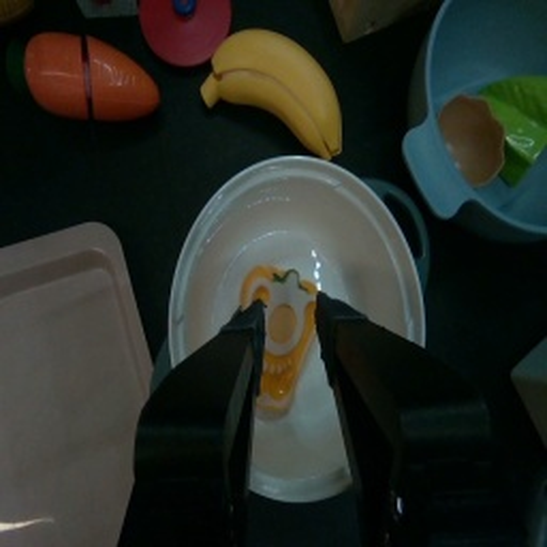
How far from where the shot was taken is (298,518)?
20.1 cm

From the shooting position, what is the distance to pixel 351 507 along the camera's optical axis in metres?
0.203

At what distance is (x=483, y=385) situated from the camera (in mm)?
223

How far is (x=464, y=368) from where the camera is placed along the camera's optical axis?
223mm

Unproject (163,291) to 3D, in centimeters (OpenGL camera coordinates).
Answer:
(-6.6, -0.9, -19.9)

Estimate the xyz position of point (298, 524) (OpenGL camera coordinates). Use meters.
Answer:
(0.014, -0.114, -0.200)

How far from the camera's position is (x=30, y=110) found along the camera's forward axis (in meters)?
0.211

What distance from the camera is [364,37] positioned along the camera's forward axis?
24.4 centimetres

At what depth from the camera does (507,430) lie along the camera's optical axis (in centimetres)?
21.9

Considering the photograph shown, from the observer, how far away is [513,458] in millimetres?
217

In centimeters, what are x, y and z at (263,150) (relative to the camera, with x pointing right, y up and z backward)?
(-0.7, 6.0, -22.0)

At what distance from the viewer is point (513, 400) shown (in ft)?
0.732
